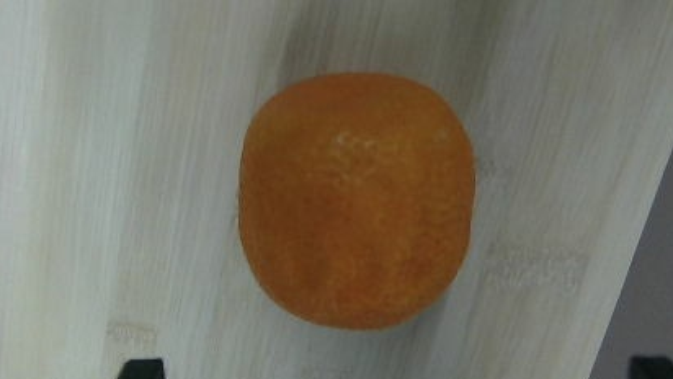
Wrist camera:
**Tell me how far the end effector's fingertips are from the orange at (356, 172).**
5.6 centimetres

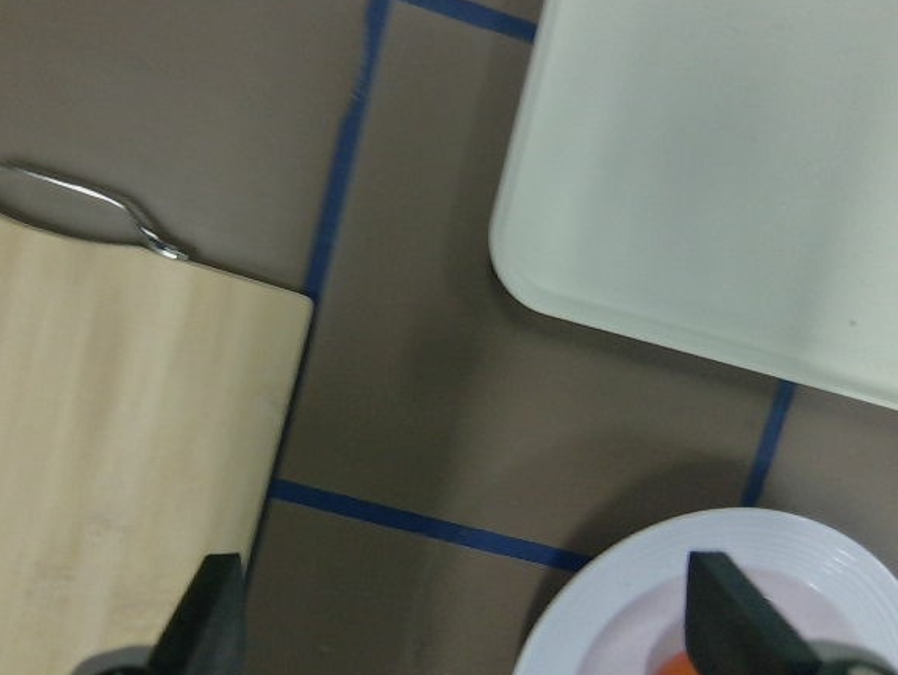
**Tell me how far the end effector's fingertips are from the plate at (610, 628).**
26.1 centimetres

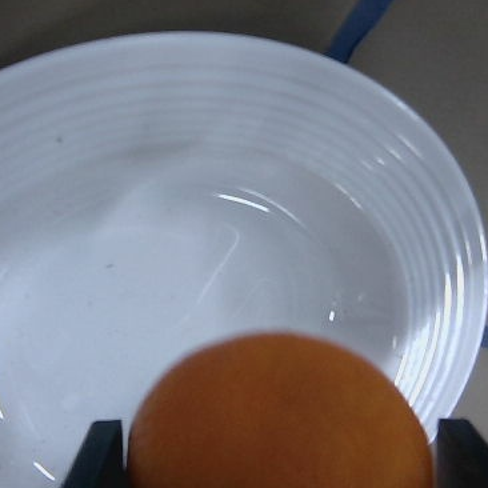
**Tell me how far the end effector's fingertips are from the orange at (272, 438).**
1.8 centimetres

